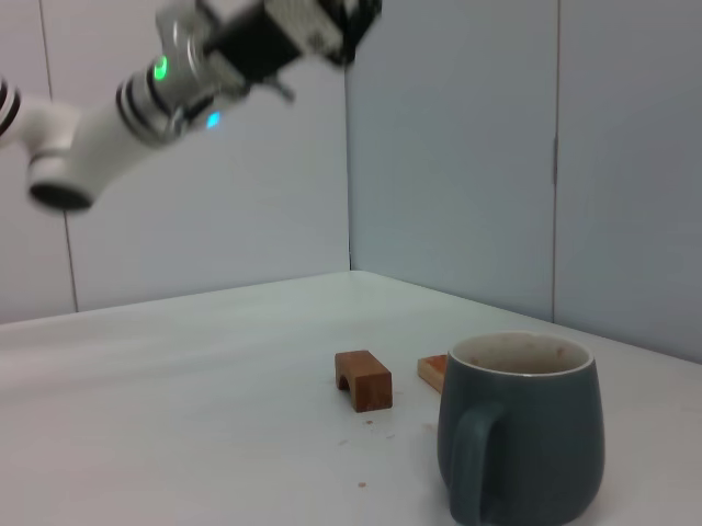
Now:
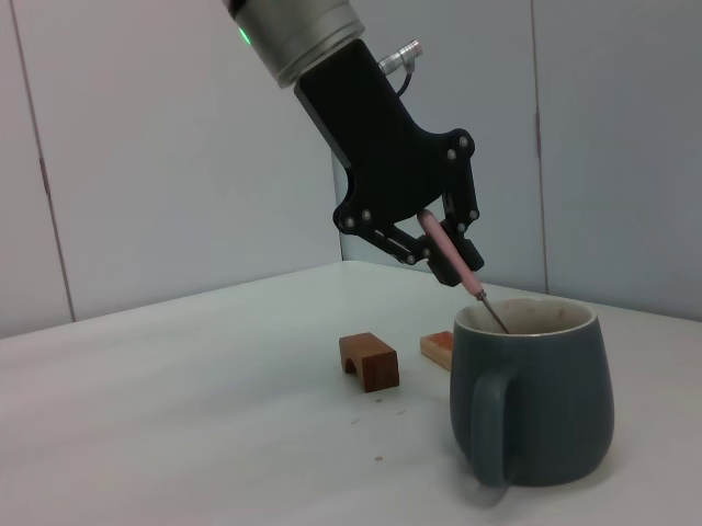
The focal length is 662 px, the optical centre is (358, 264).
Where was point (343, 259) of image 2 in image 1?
[351, 268]
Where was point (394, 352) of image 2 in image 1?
[389, 373]
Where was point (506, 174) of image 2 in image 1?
[519, 197]
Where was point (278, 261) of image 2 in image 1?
[286, 265]
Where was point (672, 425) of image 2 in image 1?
[665, 475]
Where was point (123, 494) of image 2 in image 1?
[101, 500]
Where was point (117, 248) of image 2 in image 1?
[126, 242]
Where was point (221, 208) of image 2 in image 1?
[232, 209]
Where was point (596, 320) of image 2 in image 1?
[592, 363]
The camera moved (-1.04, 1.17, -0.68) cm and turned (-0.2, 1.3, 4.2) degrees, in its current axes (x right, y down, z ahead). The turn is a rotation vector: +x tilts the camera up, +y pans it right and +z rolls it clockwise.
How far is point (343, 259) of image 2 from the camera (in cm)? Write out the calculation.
Match in image 1: (351, 268)
Lens distortion: small
With the camera's turn undone = (351, 268) rotated by (0.2, -1.3, -4.2) degrees = (336, 267)
Disparity in y = 267 − 259 = 8 px, too small to triangulate
Estimated depth ≈ 107.6 cm
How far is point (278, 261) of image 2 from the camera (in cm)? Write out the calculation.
Match in image 1: (286, 265)
Lens distortion: small
With the camera's turn undone = (286, 265) rotated by (0.2, -1.3, -4.2) degrees = (271, 269)
Disparity in y = 269 − 261 = 8 px, too small to triangulate
Estimated depth ≈ 101.0 cm
